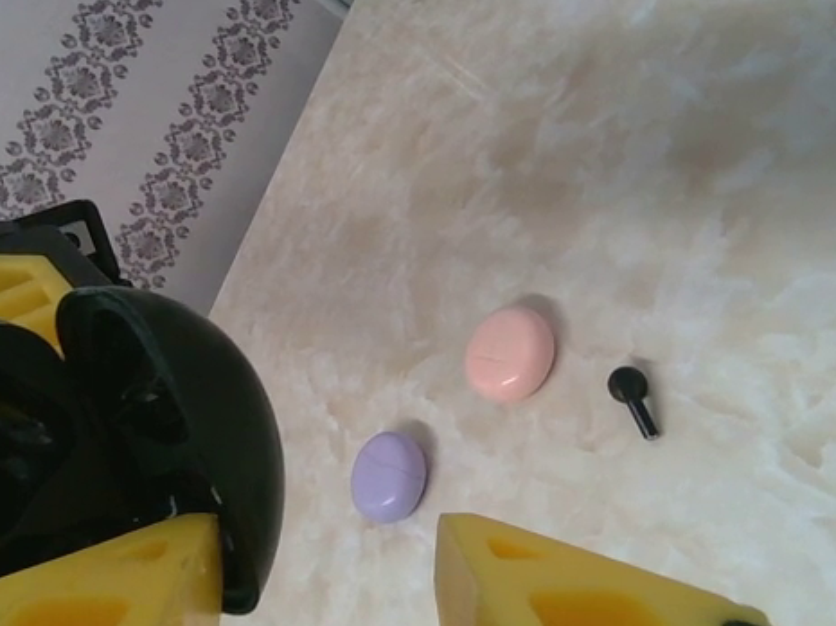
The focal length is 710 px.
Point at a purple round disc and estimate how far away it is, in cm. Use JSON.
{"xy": [389, 475], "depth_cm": 37.5}
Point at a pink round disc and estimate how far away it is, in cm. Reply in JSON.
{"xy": [511, 353], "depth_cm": 34.0}
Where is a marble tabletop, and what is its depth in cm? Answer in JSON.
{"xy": [757, 112], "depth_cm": 30.7}
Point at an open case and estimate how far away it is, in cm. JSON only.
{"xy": [56, 454], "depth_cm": 9.0}
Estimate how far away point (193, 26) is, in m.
0.755
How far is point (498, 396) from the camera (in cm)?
34.3
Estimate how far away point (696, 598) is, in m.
0.068
